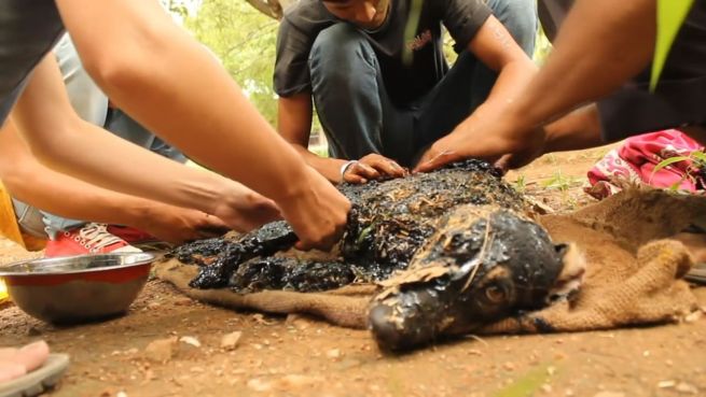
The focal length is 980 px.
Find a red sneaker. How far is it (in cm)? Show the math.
Position in the image: (87, 242)
Edge pixels: (46, 244), (141, 250)
Apparent span = sqrt((141 - 46)^2 + (250 - 244)^2) = 95 px
Real span: about 20.0 cm
Distance from the camera = focal length * real span / apparent span = 980 * 20.0 / 95 = 206.3 cm
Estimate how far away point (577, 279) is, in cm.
136.6
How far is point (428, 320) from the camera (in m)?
1.276
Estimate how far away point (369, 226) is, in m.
1.587
